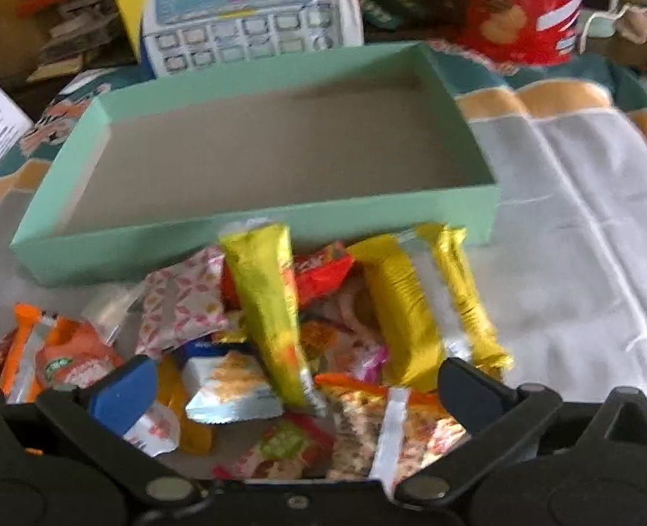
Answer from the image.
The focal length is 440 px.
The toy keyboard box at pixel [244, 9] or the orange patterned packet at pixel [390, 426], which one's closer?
the orange patterned packet

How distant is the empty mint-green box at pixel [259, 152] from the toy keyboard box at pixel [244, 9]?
approx. 21.9 cm

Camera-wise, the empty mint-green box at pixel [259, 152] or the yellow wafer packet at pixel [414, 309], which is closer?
the yellow wafer packet

